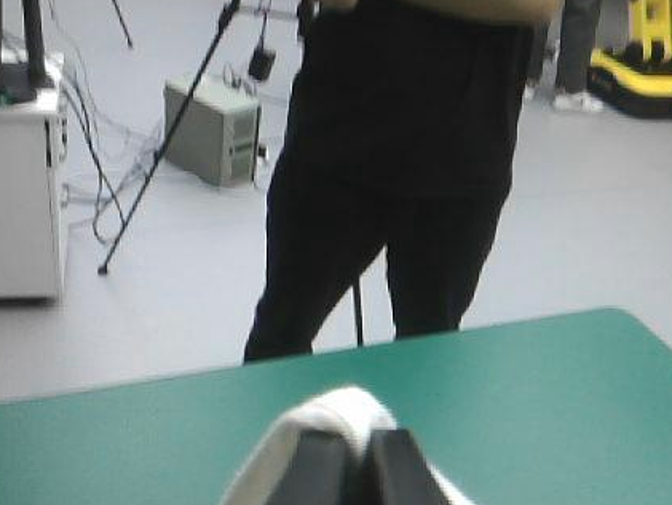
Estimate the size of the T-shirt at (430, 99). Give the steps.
Real size: about 35.7 cm
Edge pixels: (295, 79), (518, 113)
Size in the image = sqrt((518 - 295)^2 + (113 - 79)^2) = 226 px
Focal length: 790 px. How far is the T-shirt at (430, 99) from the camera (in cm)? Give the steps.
Depth = focal length * real size / size in the image = 790 * 35.7 / 226 = 124.8 cm
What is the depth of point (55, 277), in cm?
215.3
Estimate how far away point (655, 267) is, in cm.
278.1
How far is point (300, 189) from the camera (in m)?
1.318
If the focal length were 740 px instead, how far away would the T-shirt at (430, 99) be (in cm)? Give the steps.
Depth = focal length * real size / size in the image = 740 * 35.7 / 226 = 116.9 cm
